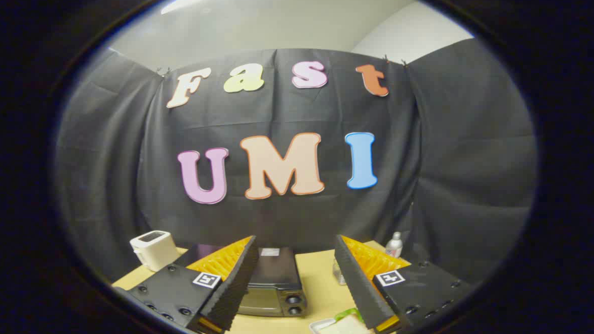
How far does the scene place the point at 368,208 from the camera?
750mm

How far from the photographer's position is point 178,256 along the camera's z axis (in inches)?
19.30

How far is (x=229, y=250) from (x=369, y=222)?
2.648 ft

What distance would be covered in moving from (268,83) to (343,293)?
108.5 cm

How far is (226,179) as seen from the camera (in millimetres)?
708

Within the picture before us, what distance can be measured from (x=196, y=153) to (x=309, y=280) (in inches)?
31.46

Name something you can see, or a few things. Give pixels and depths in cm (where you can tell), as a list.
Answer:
- small white tray [318, 328]
- white pop-up toaster [153, 249]
- clear jar [337, 272]
- black toaster oven [275, 281]: 26.6 cm
- small white bottle [394, 245]: 44.4 cm
- green leaf [350, 314]

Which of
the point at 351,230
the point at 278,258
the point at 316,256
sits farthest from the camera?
the point at 351,230

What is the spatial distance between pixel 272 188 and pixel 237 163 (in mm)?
199

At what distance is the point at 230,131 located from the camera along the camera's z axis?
2.336 feet

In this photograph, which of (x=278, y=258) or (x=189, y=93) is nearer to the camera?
(x=278, y=258)

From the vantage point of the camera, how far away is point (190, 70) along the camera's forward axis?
0.731 m

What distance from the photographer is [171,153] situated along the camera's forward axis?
693mm

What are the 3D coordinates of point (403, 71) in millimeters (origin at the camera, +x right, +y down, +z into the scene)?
(727, -773, 769)

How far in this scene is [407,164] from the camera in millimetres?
782

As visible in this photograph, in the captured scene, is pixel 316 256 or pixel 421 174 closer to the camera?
pixel 316 256

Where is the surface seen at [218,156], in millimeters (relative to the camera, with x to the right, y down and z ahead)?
(-365, -58, 703)

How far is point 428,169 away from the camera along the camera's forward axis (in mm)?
708
